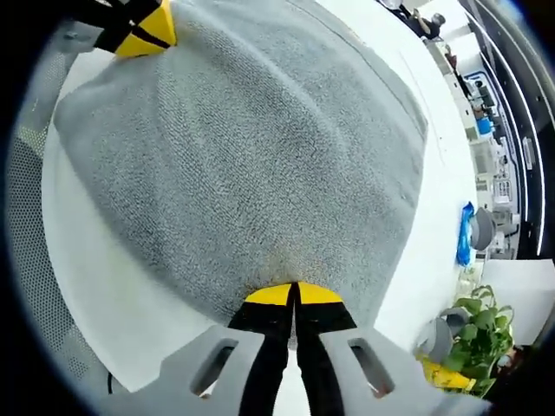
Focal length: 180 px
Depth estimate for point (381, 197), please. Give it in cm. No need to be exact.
15
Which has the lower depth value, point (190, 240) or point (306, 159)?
point (190, 240)
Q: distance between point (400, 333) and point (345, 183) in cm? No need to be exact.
25
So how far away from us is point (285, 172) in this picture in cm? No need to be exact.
12
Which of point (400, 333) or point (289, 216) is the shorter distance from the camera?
point (289, 216)
